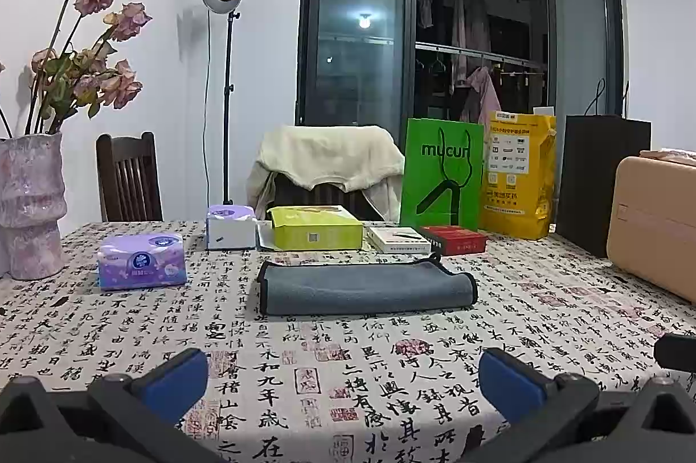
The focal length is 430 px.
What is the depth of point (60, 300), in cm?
51.0
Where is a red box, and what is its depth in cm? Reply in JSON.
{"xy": [453, 241], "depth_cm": 81.2}
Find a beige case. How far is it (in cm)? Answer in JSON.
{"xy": [683, 226], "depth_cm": 55.4}
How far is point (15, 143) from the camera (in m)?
0.502
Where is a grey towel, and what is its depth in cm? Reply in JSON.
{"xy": [424, 285], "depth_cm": 56.4}
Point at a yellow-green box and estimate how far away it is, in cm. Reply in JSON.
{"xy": [301, 228], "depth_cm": 79.6}
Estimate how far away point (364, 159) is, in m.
1.754
